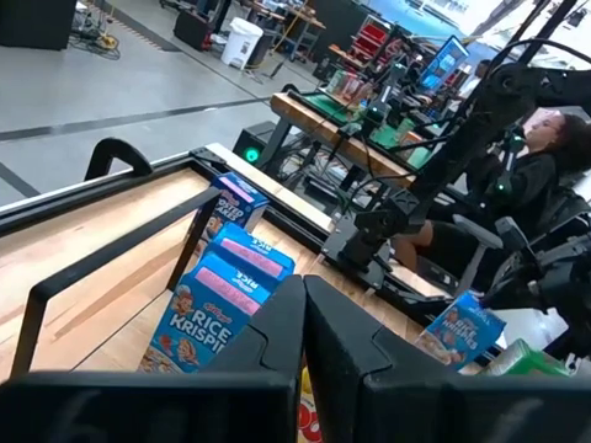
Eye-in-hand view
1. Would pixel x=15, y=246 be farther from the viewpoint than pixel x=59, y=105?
no
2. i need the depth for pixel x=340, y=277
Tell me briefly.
0.724 meters from the camera.
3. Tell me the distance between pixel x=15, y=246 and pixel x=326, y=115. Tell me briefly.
1.586 meters or so.
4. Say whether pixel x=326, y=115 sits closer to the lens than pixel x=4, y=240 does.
no
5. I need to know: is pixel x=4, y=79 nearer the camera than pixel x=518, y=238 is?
no
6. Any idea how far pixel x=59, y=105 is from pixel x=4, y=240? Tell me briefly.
About 2.524 meters.
